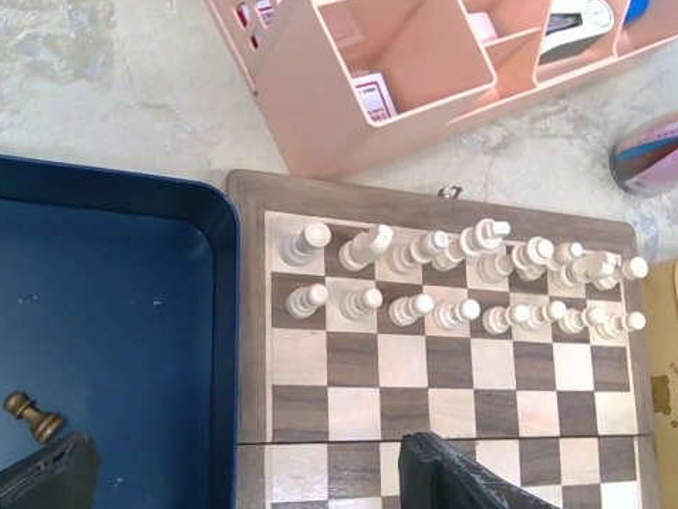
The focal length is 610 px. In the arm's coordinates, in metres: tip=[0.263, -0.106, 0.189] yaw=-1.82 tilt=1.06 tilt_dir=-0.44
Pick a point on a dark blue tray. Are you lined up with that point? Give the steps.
Dark blue tray: pixel (31, 268)
Going straight down, the gripper lands at: (157, 457)
Error right in the image ≈ -0.066 m
Error up in the image ≈ 0.090 m
Image right, in the arm's axes = (cos(yaw), sin(yaw)) = (cos(-1.82), sin(-1.82)) = (-0.247, -0.969)
Image up, in the arm's axes = (-sin(yaw), cos(yaw)) = (0.969, -0.247)
Move = error right × image right + error up × image up = -0.066 × (-0.247, -0.969) + 0.090 × (0.969, -0.247) = (0.104, 0.042) m
New position = tip + move = (0.263, -0.106) + (0.104, 0.042) = (0.367, -0.064) m
Distance to move = √(0.104² + 0.042²) = 0.112 m
Lined up (within 0.02 m)? 0.112 ≥ 0.02, so no
